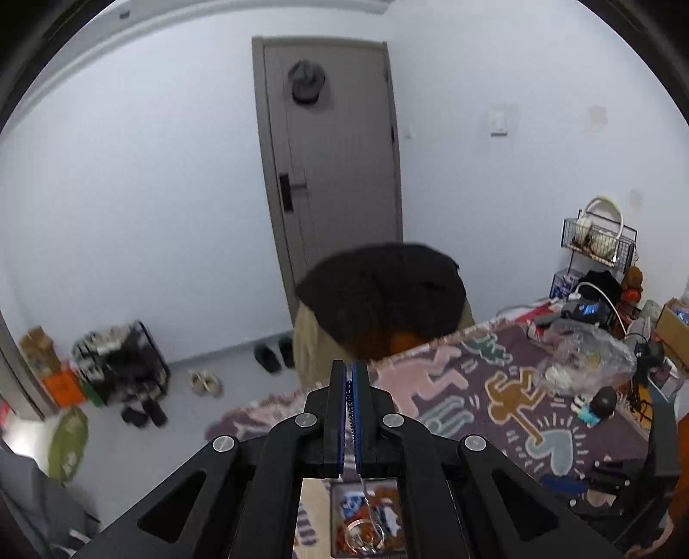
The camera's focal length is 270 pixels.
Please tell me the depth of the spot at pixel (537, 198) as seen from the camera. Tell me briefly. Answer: The camera is separated from the spot at pixel (537, 198) by 31.0 inches.
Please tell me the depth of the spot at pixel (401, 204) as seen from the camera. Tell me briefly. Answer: The camera is separated from the spot at pixel (401, 204) by 68.4 inches.
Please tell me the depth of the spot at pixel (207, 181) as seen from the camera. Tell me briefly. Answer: The camera is separated from the spot at pixel (207, 181) by 48.2 inches.
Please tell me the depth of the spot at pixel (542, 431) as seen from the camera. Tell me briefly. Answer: The camera is separated from the spot at pixel (542, 431) by 13.6 inches.
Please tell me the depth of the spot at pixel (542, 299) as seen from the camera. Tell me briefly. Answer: The camera is separated from the spot at pixel (542, 299) by 28.3 inches.
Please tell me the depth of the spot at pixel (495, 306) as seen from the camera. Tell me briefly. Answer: The camera is separated from the spot at pixel (495, 306) by 46.5 inches.
